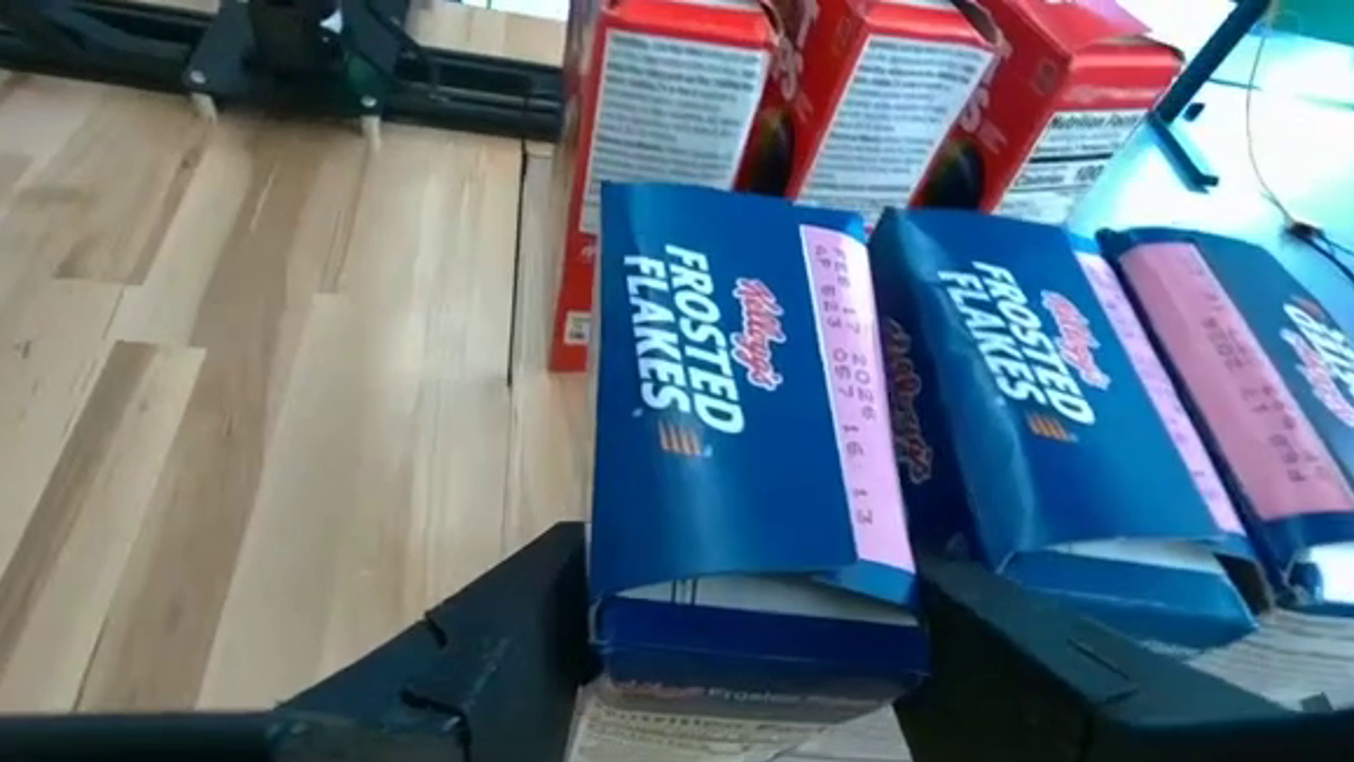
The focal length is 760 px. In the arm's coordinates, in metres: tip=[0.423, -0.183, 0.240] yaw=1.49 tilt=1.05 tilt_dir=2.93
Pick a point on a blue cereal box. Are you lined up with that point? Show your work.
Blue cereal box: pixel (730, 737)
Spot straight below the gripper: (736, 549)
Gap right in the picture ≈ 0.005 m
Gap up in the picture ≈ -0.020 m
Picture right, in the arm's axes = (cos(yaw), sin(yaw)) = (cos(1.49), sin(1.49)) = (0.081, 0.997)
Picture up, in the arm's axes = (-sin(yaw), cos(yaw)) = (-0.997, 0.081)
Move = gap right * picture right + gap up * picture up = 0.005 * (0.081, 0.997) + (-0.020) * (-0.997, 0.081) = (0.020, 0.003) m
New position = tip + move = (0.423, -0.183) + (0.020, 0.003) = (0.443, -0.180) m
Length of the move = sqrt(0.020^2 + 0.003^2) = 0.02022 m
Lined up (within 0.02 m)? 0.02022 >= 0.02, so no
